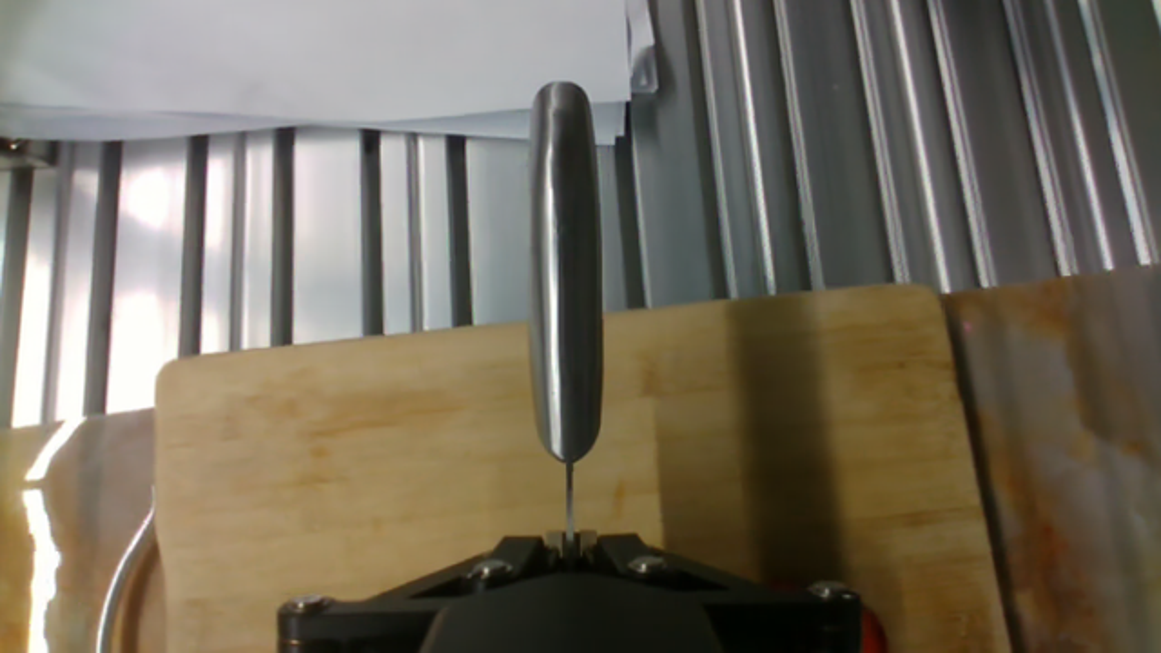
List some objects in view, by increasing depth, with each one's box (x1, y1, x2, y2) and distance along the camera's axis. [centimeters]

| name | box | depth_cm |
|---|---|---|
| wooden cutting board | [156, 287, 1009, 653] | 34.4 |
| white paper sheet | [0, 0, 629, 125] | 39.0 |

